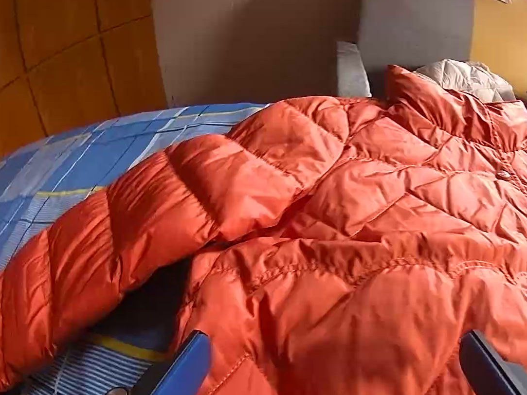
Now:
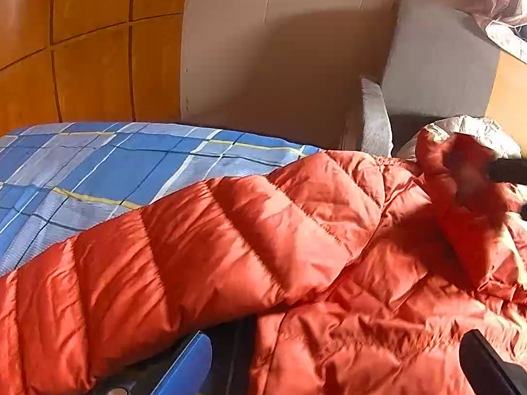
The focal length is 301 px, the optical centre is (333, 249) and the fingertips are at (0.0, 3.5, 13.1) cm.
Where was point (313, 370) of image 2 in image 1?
[243, 303]
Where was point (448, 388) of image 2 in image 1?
[415, 316]
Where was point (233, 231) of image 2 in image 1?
[177, 183]
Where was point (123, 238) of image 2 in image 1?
[86, 215]
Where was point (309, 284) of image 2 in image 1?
[247, 216]
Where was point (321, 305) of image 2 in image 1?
[267, 239]
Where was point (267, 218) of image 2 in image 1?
[210, 164]
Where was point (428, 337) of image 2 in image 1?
[387, 255]
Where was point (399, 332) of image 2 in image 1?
[347, 252]
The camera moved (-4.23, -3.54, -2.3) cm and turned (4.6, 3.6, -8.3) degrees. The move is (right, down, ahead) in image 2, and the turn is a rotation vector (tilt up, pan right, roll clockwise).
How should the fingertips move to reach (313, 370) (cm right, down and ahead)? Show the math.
Same point in image 1: (243, 303)
Lens distortion: small
With the camera's turn undone = (243, 303) rotated by (-4.6, -3.6, 8.3) degrees = (211, 314)
Parallax in x = 211 - 313 = -102 px
Pixels from centre = 211 - 333 = -122 px
Depth = (focal length * move right - pixels from centre * move ahead) / parallax = (301 * (-4.23) - (-122) * (-2.3)) / (-102) = (-1273.23 - 280.6) / (-102) = -1553.83 / (-102) = 15.2 cm
Right of the camera ~ -1.1 cm
Down from the camera ~ 6.6 cm
From the fingertips = (right, down, depth) - fingertips = (-1.1, 6.6, 15.2) - (0.0, 3.5, 13.1) = (-1.1, 3.1, 2.1) cm
If I closed now, would that point be between the fingertips? no
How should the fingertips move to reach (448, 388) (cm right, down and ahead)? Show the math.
Same point in image 1: (415, 316)
Lens distortion: too large to triangulate
Depth by eye ~ 14.9 cm
Right of the camera ~ 6.6 cm
Down from the camera ~ 8.0 cm
From the fingertips = (right, down, depth) - fingertips = (6.6, 8.0, 14.9) - (0.0, 3.5, 13.1) = (6.6, 4.5, 1.8) cm
If I closed now, would that point be between the fingertips? no
